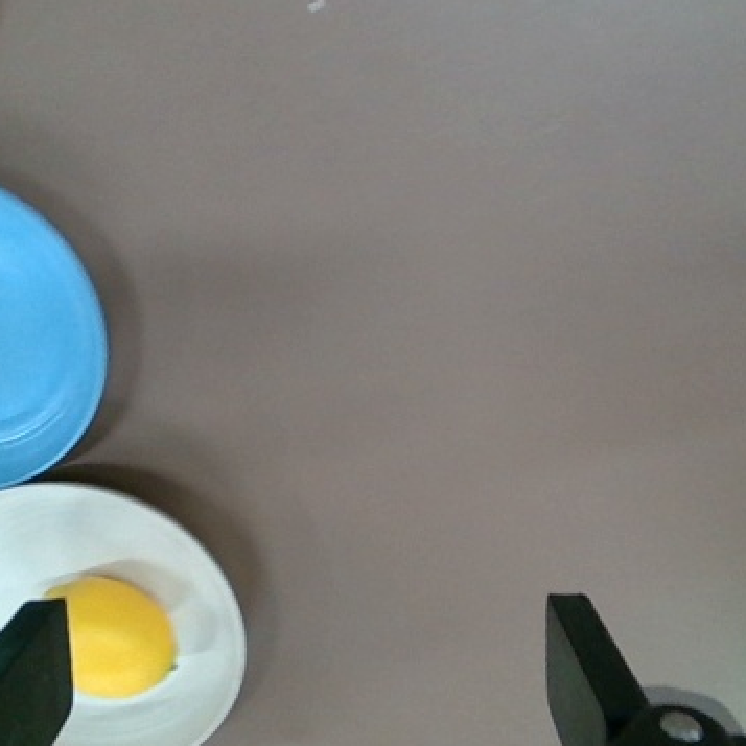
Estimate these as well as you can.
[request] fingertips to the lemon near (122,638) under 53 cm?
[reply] yes
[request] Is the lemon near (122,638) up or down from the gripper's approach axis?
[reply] down
